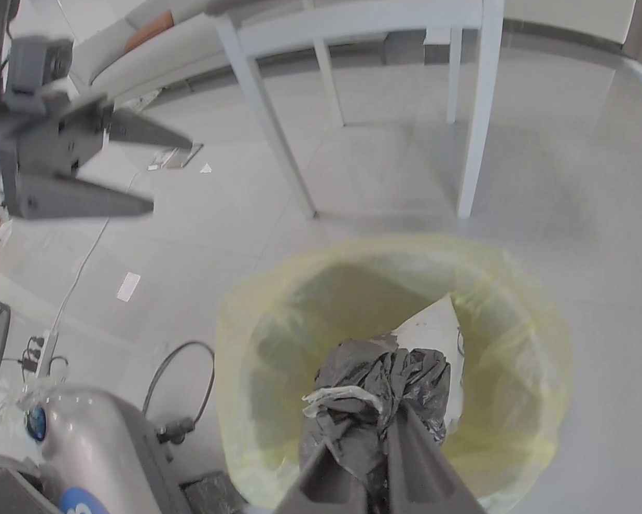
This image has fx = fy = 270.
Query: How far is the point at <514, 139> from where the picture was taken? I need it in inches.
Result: about 22.5 in
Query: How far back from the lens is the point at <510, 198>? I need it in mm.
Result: about 477 mm
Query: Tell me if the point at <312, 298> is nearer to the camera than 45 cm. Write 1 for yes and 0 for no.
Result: 1
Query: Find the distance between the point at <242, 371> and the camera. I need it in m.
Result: about 0.180 m
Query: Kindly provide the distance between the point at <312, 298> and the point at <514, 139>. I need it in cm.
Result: about 72.0 cm
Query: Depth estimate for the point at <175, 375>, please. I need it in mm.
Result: about 484 mm
